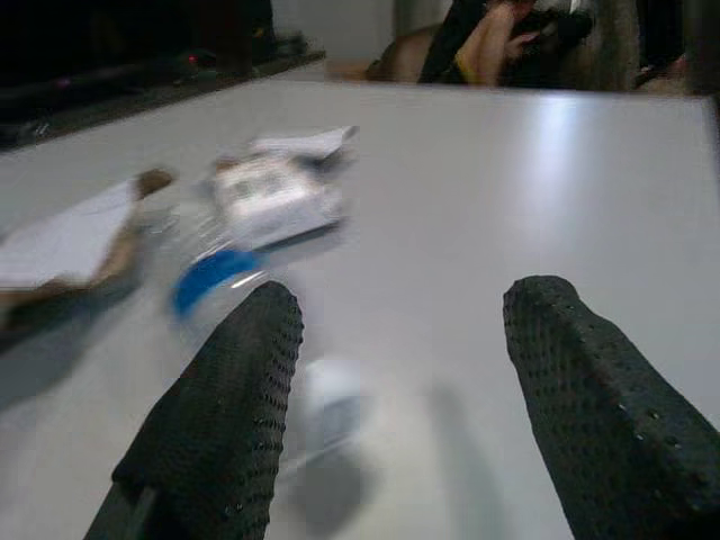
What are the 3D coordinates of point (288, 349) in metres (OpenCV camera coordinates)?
(-0.015, 0.017, 0.093)

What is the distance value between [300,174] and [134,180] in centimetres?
11.1

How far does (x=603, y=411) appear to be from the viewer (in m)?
0.063

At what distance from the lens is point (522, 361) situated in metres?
0.093

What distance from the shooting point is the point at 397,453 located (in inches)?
6.53

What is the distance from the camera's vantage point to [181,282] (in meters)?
0.203

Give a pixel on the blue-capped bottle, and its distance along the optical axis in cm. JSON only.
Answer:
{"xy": [215, 277], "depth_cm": 20.0}

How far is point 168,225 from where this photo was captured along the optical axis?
0.320m

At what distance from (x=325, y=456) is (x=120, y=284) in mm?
181

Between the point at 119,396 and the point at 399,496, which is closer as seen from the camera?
the point at 399,496

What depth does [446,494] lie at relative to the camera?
0.152 meters

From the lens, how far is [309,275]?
27.3cm

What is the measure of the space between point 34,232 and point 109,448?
7.25 inches

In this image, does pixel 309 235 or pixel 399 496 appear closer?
pixel 399 496

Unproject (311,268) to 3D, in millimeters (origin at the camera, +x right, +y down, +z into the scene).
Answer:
(-31, 1, 279)

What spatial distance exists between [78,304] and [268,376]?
23.9 cm

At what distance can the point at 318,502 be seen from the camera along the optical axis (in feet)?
0.503

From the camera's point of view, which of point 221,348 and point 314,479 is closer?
point 221,348
